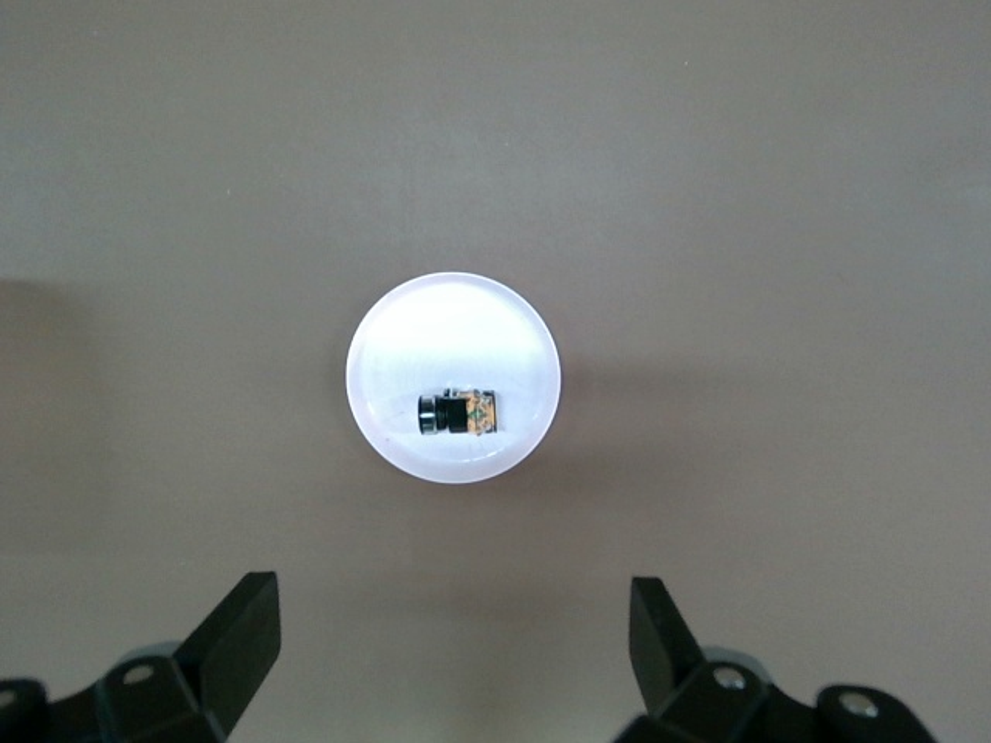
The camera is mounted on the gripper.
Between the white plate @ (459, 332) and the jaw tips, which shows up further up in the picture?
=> the white plate @ (459, 332)
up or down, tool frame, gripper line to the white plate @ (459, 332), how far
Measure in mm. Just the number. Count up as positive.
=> 54
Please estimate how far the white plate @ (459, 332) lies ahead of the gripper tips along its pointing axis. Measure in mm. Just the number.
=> 367
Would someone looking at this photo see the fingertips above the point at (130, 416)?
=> no
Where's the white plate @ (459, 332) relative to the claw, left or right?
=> left
